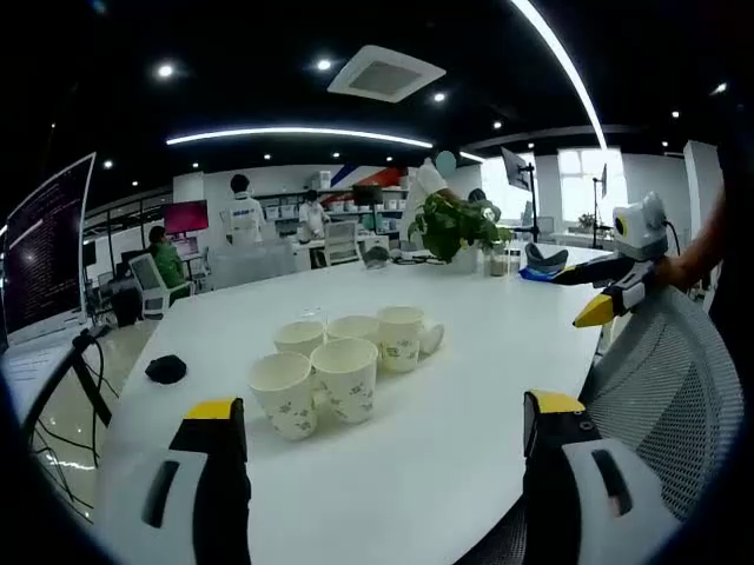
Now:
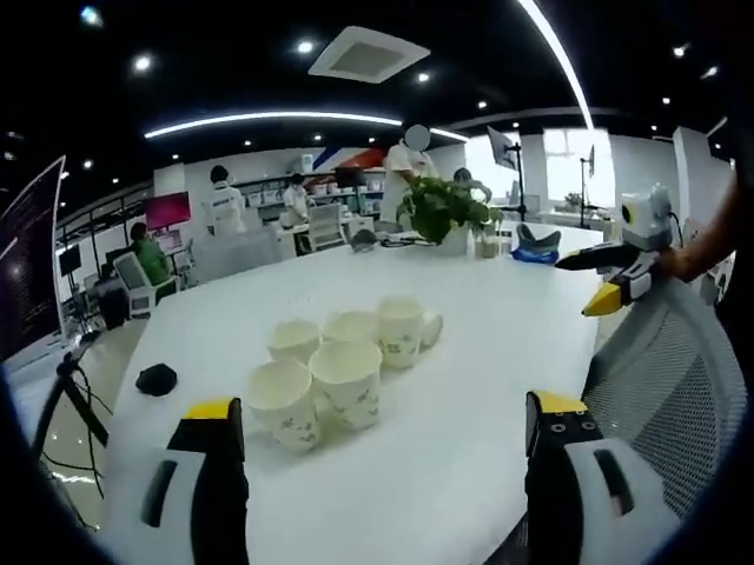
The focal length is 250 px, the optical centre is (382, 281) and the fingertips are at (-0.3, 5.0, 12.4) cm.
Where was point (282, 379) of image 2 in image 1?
[284, 369]
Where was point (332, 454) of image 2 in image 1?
[329, 444]
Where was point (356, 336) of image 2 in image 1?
[357, 335]
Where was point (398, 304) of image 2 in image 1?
[399, 310]
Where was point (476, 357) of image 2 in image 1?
[475, 365]
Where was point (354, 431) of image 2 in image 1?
[349, 424]
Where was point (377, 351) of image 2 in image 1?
[374, 349]
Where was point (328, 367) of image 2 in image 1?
[327, 361]
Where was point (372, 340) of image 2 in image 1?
[372, 340]
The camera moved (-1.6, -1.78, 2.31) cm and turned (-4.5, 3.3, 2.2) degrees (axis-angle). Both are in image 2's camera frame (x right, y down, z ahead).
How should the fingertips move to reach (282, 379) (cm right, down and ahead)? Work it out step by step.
Match in image 1: (284, 369)
Lens distortion: large, but it mostly cancels out here
Corrected for the turn = (284, 369) rotated by (4.5, -3.3, -2.2) degrees = (273, 353)
Shift in y = 353 - 379 = -26 px
Pixels from centre = 353 - 281 = 72 px
Depth = (focal length * move down - pixels from centre * move ahead) / shift = (250 * (-1.78) - 72 * 2.31) / (-26) = (-445 - 166.32) / (-26) = -611.32 / (-26) = 23.5 cm
Right of the camera ~ -10.7 cm
Down from the camera ~ 10.4 cm
From the fingertips = (right, down, depth) - fingertips = (-10.7, 10.4, 23.5) - (-0.3, 5.0, 12.4) = (-10.4, 5.4, 11.1) cm
Is that point where the fingertips would close? no
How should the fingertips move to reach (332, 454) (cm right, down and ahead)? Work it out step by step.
Match in image 1: (329, 444)
Lens distortion: too large to triangulate
Depth ~ 20.8 cm
Right of the camera ~ -5.1 cm
Down from the camera ~ 17.9 cm
From the fingertips = (right, down, depth) - fingertips = (-5.1, 17.9, 20.8) - (-0.3, 5.0, 12.4) = (-4.8, 12.9, 8.4) cm
Is that point where the fingertips would close? no
